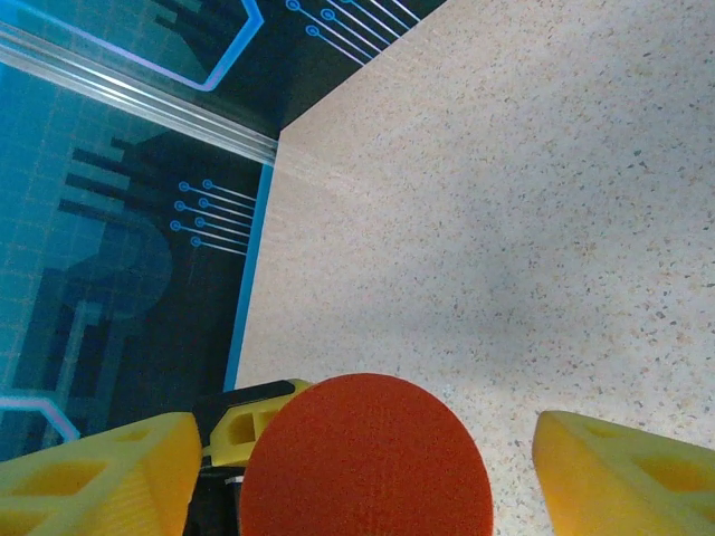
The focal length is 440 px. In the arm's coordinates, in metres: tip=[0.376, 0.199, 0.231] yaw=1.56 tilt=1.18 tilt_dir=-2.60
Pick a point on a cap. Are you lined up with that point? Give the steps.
Cap: at (366, 457)
Where the gripper would land if lowered straight down: (365, 434)
Gap right in the picture ≈ 0.000 m
Gap up in the picture ≈ -0.004 m
Picture right, in the arm's axes = (cos(yaw), sin(yaw)) = (cos(1.56), sin(1.56)) = (0.011, 1.000)
Picture up, in the arm's axes = (-sin(yaw), cos(yaw)) = (-1.000, 0.011)
Move = gap right × picture right + gap up × picture up = 0.000 × (0.011, 1.000) + (-0.004) × (-1.000, 0.011) = (0.004, 0.000) m
Target = tip + move = (0.376, 0.199) + (0.004, 0.000) = (0.380, 0.199) m
Length of the move = √(0.004² + 0.000²) = 0.004 m
Lined up (within 0.02 m)? 0.004 < 0.02, so yes
